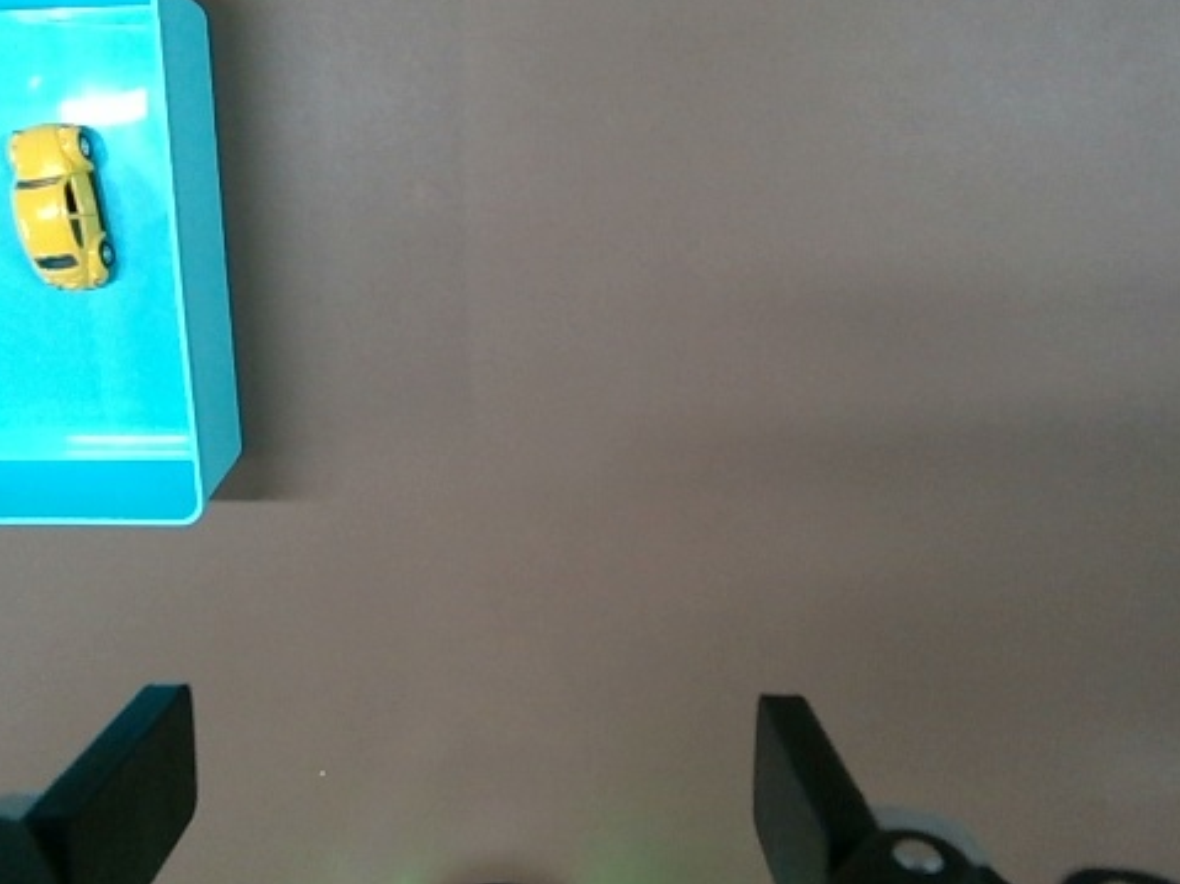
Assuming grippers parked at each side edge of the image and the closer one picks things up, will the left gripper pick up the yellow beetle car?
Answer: Yes.
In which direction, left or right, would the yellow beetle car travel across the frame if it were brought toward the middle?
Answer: Right.
